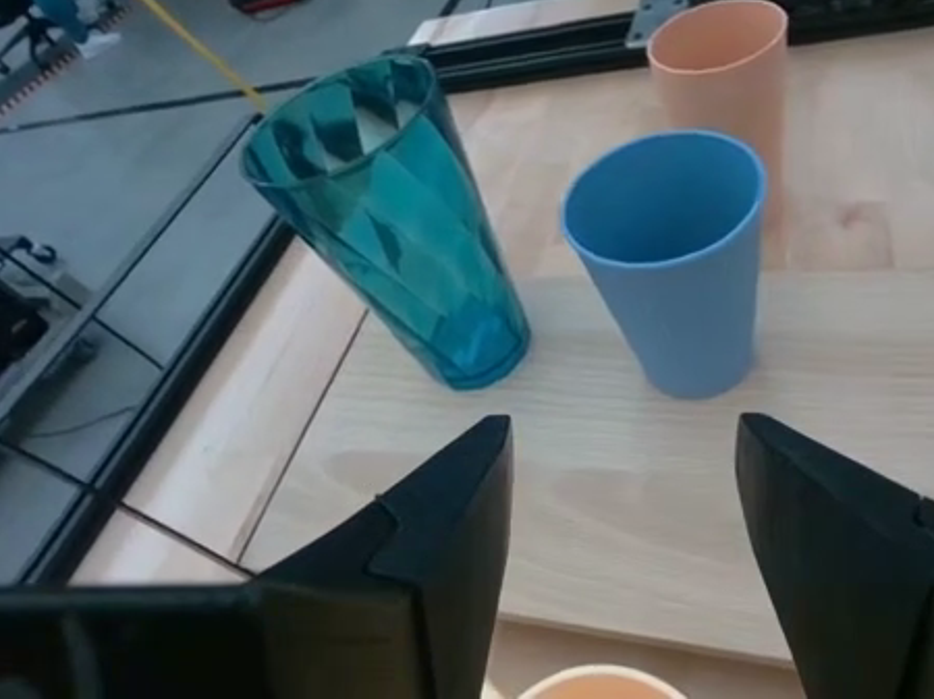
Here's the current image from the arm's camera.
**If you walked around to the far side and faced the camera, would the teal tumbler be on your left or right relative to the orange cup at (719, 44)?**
right

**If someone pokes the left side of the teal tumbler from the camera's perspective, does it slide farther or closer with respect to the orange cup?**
closer

